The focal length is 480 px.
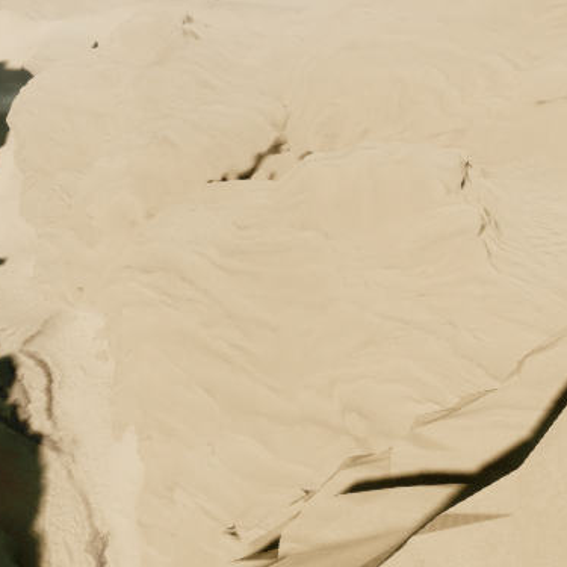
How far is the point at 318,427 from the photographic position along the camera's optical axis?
59.0ft

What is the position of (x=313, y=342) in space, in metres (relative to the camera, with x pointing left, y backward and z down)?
(-1.14, -18.88, 2.21)

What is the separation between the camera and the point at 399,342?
50.9 feet

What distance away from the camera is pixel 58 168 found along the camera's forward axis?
37588mm

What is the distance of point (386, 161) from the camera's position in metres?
18.7

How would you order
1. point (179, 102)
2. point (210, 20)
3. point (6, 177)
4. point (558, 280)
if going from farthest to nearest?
1. point (210, 20)
2. point (6, 177)
3. point (179, 102)
4. point (558, 280)

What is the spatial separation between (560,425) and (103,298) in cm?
2382

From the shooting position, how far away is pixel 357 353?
55.4 ft

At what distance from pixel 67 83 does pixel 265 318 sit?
31.1 meters

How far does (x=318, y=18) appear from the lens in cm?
3683

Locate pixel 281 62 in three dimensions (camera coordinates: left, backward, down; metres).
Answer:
(0.14, -34.08, -16.07)

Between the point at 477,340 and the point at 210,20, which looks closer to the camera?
the point at 477,340

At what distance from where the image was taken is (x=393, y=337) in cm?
1578

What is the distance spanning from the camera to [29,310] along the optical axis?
3404cm

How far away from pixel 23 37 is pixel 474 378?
87049 millimetres

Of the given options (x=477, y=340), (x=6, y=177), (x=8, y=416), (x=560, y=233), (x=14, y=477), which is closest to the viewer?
(x=477, y=340)

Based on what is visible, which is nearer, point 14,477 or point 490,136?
point 490,136

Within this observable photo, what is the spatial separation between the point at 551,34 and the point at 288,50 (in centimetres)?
1786

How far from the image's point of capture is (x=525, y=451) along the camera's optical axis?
747cm

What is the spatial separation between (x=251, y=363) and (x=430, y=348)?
25.9ft

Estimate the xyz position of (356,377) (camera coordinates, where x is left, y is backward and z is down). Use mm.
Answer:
(-2406, -16554, 3081)

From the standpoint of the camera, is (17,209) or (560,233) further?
(17,209)

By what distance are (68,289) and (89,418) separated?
10667mm
